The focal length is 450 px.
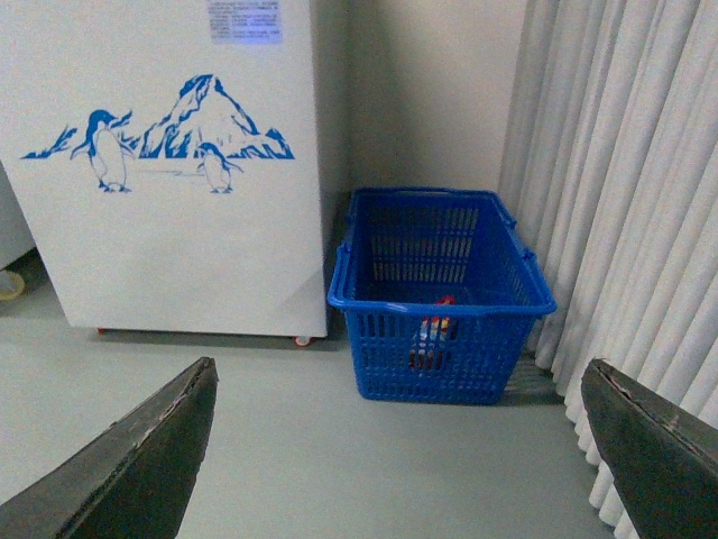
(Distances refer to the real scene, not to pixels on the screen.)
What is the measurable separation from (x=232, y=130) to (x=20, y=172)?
14.31 inches

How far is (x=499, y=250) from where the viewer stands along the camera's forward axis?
858mm

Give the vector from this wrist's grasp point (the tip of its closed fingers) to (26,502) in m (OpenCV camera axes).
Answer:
(-0.055, 0.009, -0.038)

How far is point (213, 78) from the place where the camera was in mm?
631

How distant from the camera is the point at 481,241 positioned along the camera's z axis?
962 millimetres

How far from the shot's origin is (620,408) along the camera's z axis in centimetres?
8.7

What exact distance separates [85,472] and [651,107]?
0.609 metres

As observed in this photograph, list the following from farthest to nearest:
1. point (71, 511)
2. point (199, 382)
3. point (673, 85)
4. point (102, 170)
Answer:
point (102, 170) → point (673, 85) → point (199, 382) → point (71, 511)

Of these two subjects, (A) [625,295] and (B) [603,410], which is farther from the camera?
(A) [625,295]

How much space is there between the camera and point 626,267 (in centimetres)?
56.0

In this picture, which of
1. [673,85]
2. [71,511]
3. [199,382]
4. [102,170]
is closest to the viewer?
[71,511]

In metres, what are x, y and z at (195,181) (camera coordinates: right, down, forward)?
(-0.262, -0.150, 0.713)

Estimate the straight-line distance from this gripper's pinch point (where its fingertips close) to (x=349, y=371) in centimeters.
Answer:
77.7

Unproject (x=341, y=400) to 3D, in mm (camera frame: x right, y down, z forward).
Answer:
(-32, 226, 806)

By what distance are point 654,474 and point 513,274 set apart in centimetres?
74.5

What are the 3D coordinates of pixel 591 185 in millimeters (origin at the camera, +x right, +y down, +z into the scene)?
(332, -127, 634)

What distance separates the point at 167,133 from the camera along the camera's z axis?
0.672 meters

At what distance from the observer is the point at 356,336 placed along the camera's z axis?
0.721 metres

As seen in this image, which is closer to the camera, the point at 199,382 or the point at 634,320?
the point at 199,382

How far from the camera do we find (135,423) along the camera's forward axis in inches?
3.03

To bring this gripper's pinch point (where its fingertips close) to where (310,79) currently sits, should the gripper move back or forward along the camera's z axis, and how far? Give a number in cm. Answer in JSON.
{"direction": "forward", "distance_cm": 53.2}

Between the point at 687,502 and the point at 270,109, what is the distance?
0.670 m

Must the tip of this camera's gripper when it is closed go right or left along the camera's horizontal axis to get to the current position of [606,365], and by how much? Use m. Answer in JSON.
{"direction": "right", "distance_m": 0.046}

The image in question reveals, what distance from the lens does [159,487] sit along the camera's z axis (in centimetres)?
7.8

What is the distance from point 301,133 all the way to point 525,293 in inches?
17.25

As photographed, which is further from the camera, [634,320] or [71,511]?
[634,320]

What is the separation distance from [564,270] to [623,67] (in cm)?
31.0
